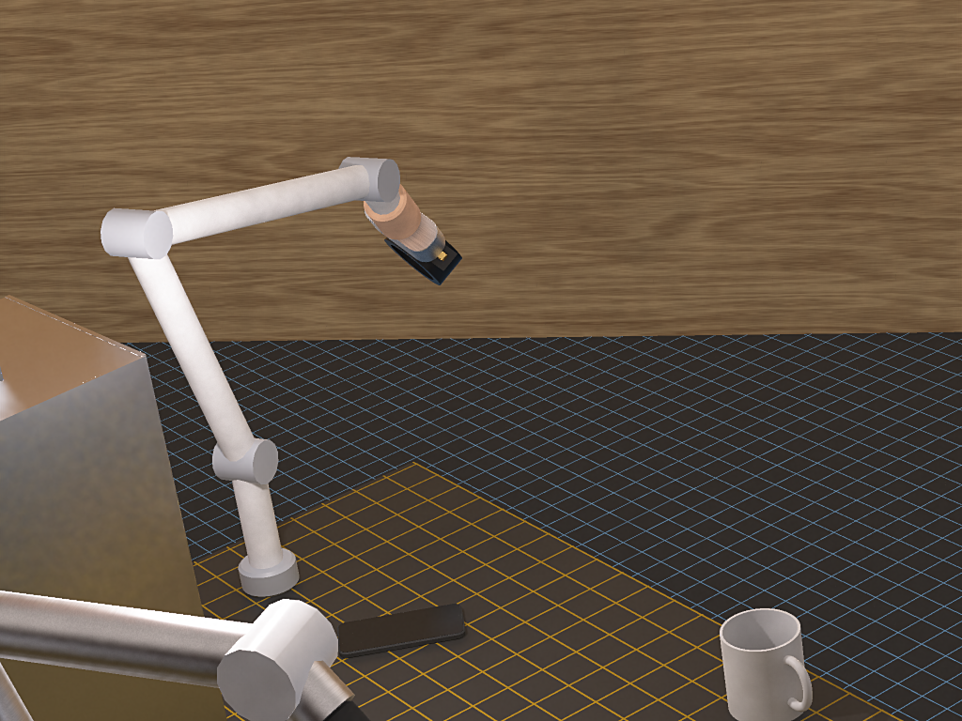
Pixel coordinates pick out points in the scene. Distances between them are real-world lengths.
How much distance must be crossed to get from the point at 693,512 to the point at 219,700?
6.053 feet

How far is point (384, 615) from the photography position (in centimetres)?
295.8

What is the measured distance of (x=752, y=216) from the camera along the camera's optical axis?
5.020 metres

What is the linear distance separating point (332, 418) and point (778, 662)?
2.560 m

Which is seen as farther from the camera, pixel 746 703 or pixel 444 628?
pixel 444 628

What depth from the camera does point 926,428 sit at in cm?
464.4

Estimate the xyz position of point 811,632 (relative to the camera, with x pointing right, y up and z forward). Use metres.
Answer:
(0.553, -0.456, 4.047)

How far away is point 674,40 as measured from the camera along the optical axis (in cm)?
489.5

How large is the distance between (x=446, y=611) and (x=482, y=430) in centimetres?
199.1

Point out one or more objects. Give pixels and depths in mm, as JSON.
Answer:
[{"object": "mug", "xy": [765, 666], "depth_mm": 2593}]

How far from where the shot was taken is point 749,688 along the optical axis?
261.1 centimetres

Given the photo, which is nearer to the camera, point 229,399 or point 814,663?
point 229,399

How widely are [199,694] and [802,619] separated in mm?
1593

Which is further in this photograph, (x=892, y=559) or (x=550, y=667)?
(x=892, y=559)

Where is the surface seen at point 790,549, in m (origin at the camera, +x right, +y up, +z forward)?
(0.551, -0.337, 4.303)

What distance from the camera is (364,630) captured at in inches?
114.82

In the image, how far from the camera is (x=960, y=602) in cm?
406.5

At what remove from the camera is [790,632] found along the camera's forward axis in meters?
2.653
